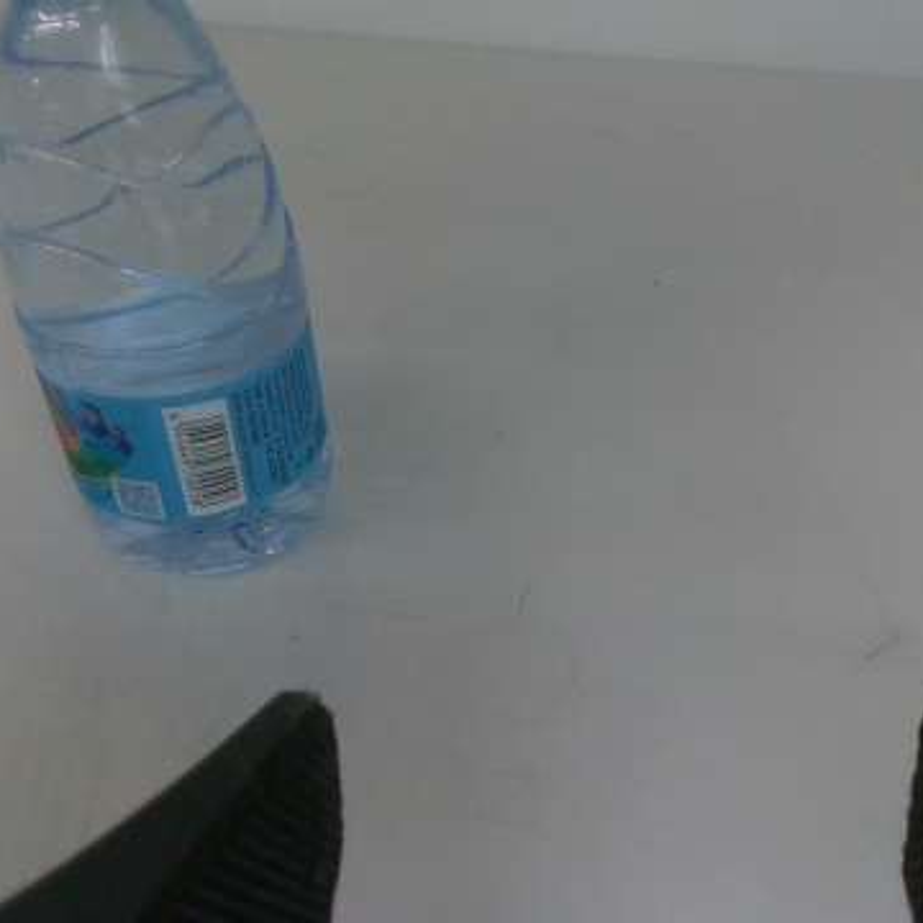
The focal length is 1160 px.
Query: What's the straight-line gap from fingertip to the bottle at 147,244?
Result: Something like 17.0 cm.
